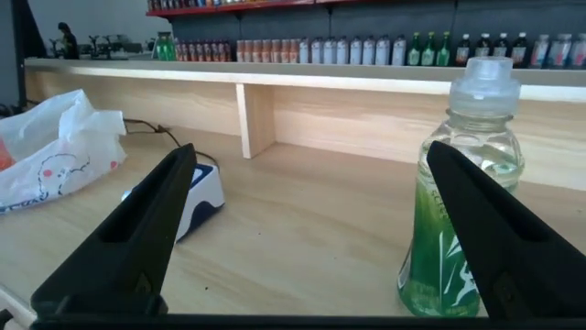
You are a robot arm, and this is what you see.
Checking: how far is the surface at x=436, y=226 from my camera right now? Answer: roughly 222mm
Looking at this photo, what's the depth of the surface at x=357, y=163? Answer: roughly 561mm
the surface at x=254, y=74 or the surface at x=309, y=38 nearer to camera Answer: the surface at x=254, y=74
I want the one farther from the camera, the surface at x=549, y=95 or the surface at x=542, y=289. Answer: the surface at x=549, y=95
